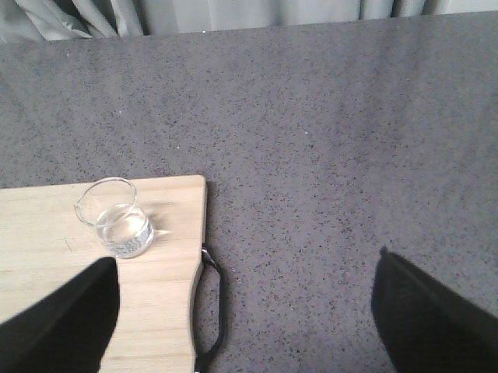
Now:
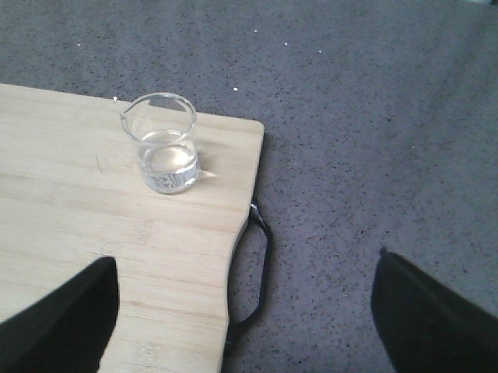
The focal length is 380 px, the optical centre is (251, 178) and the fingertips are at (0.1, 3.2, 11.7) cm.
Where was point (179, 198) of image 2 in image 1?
[140, 259]
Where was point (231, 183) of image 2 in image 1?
[182, 235]
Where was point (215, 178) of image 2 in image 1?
[169, 234]
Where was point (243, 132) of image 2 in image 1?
[187, 187]
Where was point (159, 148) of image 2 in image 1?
[113, 224]
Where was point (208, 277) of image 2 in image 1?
[173, 322]
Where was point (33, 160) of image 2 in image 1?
[12, 254]
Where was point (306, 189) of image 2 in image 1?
[250, 224]
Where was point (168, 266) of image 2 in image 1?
[139, 320]
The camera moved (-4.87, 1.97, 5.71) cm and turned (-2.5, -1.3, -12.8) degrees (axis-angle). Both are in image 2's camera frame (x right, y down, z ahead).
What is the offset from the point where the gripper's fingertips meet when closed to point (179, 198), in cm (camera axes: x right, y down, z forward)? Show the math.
Same point in image 1: (140, 259)
Lens distortion: small
With the camera's turn undone = (140, 259) rotated by (2.5, 1.3, 12.8) degrees = (137, 216)
Parallax in x = 137 - 179 = -42 px
Pixels from centre = 137 - 251 = -114 px
Depth = (focal length · move right - pixels from centre · move ahead) / parallax = (380 · (-4.87) - (-114) · 5.71) / (-42) = (-1850.6 - (-650.94)) / (-42) = -1199.66 / (-42) = 28.6 cm
Right of the camera = (x - centre x) · depth / focal length = (179 - 251) · 28.6 / 380 = -5.4 cm
Down from the camera = (y - centre y) · depth / focal length = (198 - 178) · 28.6 / 380 = 1.5 cm
Offset = (right, down, depth) - fingertips = (-5.4, 1.5, 28.6) - (0.1, 3.2, 11.7) = (-5.5, -1.7, 16.9) cm
If I closed now, would that point be between the fingertips? no
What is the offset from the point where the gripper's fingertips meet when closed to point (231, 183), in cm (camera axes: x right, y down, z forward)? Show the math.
Same point in image 1: (182, 235)
Lens distortion: small
With the camera's turn undone = (182, 235) rotated by (2.5, 1.3, 12.8) degrees = (182, 203)
Parallax in x = 182 - 231 = -49 px
Pixels from centre = 182 - 251 = -69 px
Depth = (focal length · move right - pixels from centre · move ahead) / parallax = (380 · (-4.87) - (-69) · 5.71) / (-49) = (-1850.6 - (-393.99)) / (-49) = -1456.61 / (-49) = 29.7 cm
Right of the camera = (x - centre x) · depth / focal length = (231 - 251) · 29.7 / 380 = -1.6 cm
Down from the camera = (y - centre y) · depth / focal length = (183 - 178) · 29.7 / 380 = 0.4 cm
Offset = (right, down, depth) - fingertips = (-1.6, 0.4, 29.7) - (0.1, 3.2, 11.7) = (-1.7, -2.8, 18.0) cm
If I closed now, would that point be between the fingertips? no
